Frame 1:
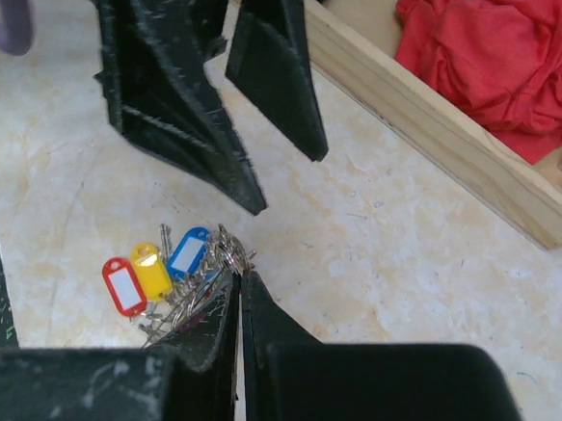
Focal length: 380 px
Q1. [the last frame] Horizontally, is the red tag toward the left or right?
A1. Left

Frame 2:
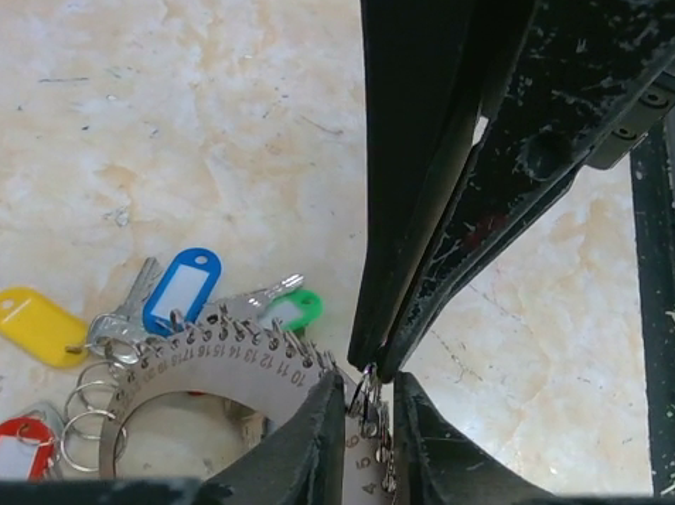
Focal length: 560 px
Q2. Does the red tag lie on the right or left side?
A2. Left

